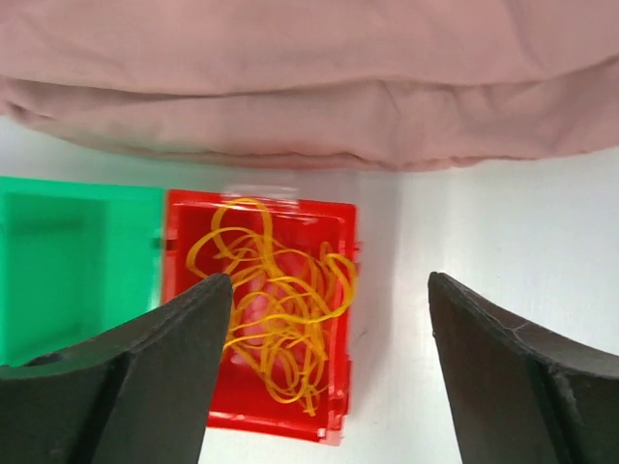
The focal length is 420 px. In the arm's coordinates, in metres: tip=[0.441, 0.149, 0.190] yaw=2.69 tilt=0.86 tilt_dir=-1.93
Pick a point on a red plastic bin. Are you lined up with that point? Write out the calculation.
Red plastic bin: pixel (329, 219)
Where the gripper would land if lowered vertically: (347, 255)
Error right in the picture ~ -0.013 m
Error up in the picture ~ 0.022 m
Picture right, in the arm's axes = (cos(yaw), sin(yaw)) = (cos(2.69), sin(2.69)) = (-0.900, 0.436)
Picture up, in the arm's axes = (-sin(yaw), cos(yaw)) = (-0.436, -0.900)
Move = error right * picture right + error up * picture up = -0.013 * (-0.900, 0.436) + 0.022 * (-0.436, -0.900) = (0.002, -0.025) m
Target = tip + move = (0.441, 0.149) + (0.002, -0.025) = (0.443, 0.124) m
Distance to move = sqrt(0.002**2 + (-0.025)**2) = 0.025 m
Lined up (within 0.02 m)? 0.025 >= 0.02, so no
